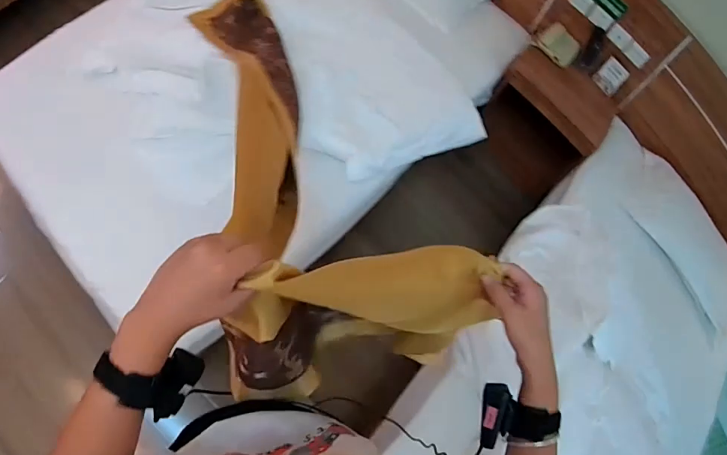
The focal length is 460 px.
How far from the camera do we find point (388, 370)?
4.639 feet

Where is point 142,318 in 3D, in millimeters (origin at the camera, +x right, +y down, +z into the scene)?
(-180, 74, 342)

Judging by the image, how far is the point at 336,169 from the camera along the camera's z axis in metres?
1.217

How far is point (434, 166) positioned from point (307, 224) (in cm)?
61.6

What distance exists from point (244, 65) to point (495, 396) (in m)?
0.781

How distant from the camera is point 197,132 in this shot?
1165mm

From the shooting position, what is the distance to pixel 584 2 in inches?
58.75

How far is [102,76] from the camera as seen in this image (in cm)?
114.6

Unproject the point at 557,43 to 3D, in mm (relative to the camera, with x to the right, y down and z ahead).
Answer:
(813, -732, 1620)

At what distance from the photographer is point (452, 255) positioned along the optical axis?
0.495m

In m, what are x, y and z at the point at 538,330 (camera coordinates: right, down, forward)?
(0.195, 0.102, 0.469)

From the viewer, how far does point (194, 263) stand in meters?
0.355

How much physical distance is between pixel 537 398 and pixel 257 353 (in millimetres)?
324

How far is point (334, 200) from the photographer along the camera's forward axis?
47.88 inches

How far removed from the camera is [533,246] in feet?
4.366
